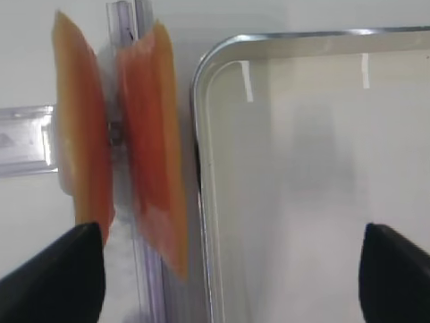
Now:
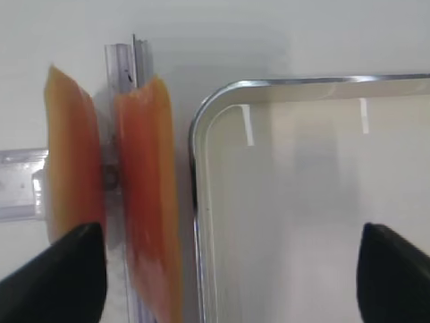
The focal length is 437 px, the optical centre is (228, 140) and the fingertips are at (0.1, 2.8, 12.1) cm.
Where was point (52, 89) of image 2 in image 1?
[59, 35]
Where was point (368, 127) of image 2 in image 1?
[368, 82]
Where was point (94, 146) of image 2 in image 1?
[99, 101]
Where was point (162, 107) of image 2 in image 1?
[164, 53]
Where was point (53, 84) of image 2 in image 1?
[60, 29]
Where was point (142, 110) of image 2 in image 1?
[145, 60]
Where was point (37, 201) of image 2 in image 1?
[48, 155]
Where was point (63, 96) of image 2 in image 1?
[70, 41]
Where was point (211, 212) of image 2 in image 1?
[213, 167]
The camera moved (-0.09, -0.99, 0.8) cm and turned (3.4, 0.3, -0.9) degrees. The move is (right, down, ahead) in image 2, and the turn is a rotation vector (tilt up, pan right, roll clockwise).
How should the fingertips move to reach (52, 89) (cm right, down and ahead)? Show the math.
Same point in image 1: (59, 35)
Lens distortion: small
With the camera's turn undone = (59, 35) rotated by (-3.4, -0.3, 0.9) degrees = (60, 59)
Parallax in y = 59 − 89 = -30 px
Pixels from centre = 59 − 140 = -81 px
Depth = (focal length × move down − pixels from centre × move ahead) / parallax = (437 × (-0.99) − (-81) × 0.8) / (-30) = (-432.63 − (-64.8)) / (-30) = -367.83 / (-30) = 12.3 cm
Right of the camera = (x − centre x) × depth / focal length = (52 − 228) × 12.3 / 437 = -5.0 cm
Down from the camera = (y − centre y) × depth / focal length = (89 − 140) × 12.3 / 437 = -1.4 cm
Offset = (right, down, depth) − fingertips = (-5.0, -1.4, 12.3) − (0.1, 2.8, 12.1) = (-5.1, -4.2, 0.2) cm
If I closed now, would that point be between the fingertips? no
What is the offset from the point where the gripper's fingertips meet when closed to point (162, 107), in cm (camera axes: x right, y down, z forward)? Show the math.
Same point in image 1: (164, 53)
Lens distortion: small
With the camera's turn undone = (164, 53) rotated by (-3.4, -0.3, 0.9) degrees = (163, 79)
Parallax in y = 79 − 107 = -28 px
Pixels from centre = 79 − 140 = -61 px
Depth = (focal length × move down − pixels from centre × move ahead) / parallax = (437 × (-0.99) − (-61) × 0.8) / (-28) = (-432.63 − (-48.8)) / (-28) = -383.83 / (-28) = 13.7 cm
Right of the camera = (x − centre x) × depth / focal length = (162 − 228) × 13.7 / 437 = -2.1 cm
Down from the camera = (y − centre y) × depth / focal length = (107 − 140) × 13.7 / 437 = -1.0 cm
Offset = (right, down, depth) − fingertips = (-2.1, -1.0, 13.7) − (0.1, 2.8, 12.1) = (-2.2, -3.8, 1.6) cm
If I closed now, would that point be between the fingertips? no
